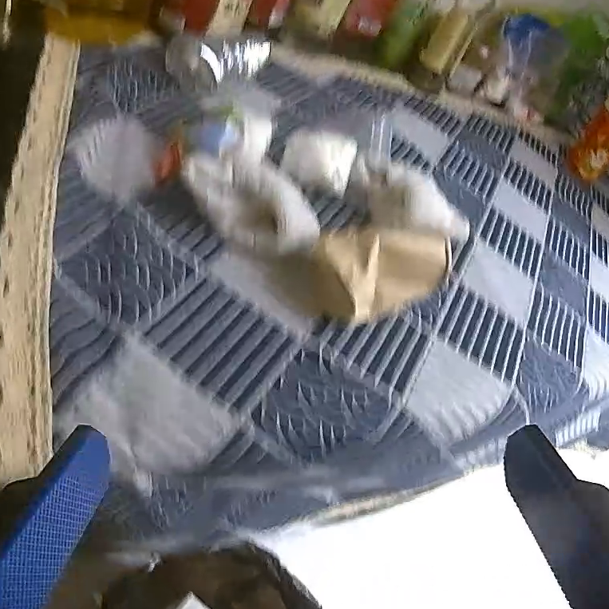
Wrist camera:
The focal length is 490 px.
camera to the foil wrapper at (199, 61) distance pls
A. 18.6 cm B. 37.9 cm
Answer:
B
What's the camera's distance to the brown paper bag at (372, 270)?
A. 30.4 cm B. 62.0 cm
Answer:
A
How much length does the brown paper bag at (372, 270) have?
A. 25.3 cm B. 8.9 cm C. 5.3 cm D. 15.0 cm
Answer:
B
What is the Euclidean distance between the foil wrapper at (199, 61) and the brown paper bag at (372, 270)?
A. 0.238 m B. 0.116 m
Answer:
A
